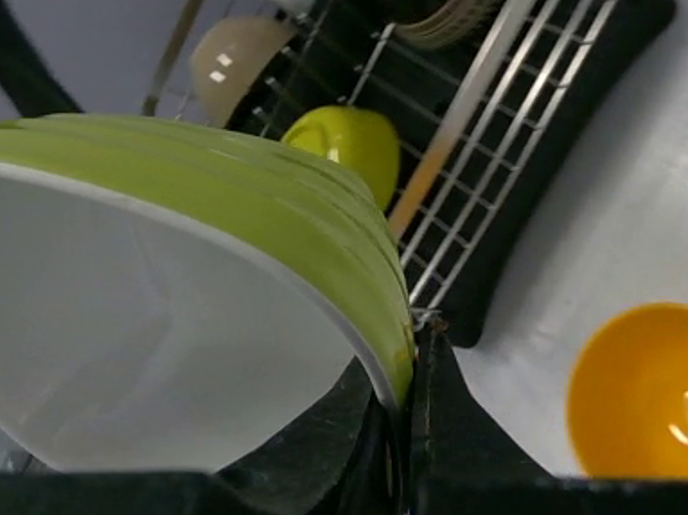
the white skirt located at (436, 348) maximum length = Not in this picture.
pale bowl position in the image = (232, 54)
